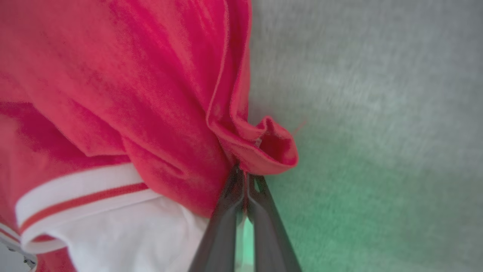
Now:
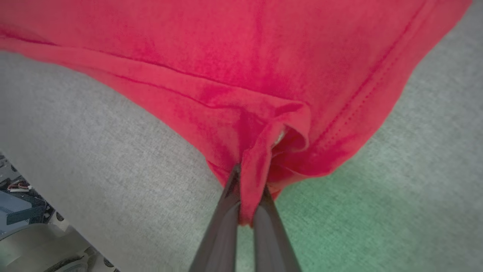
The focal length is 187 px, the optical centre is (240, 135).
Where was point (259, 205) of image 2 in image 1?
on the gripper
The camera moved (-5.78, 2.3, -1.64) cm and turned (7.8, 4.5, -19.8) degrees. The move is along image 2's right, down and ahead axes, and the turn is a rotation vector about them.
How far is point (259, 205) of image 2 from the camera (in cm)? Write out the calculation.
Same point in image 1: it moves with the camera, so can't triangulate
Depth by eye ≈ 7.1 cm
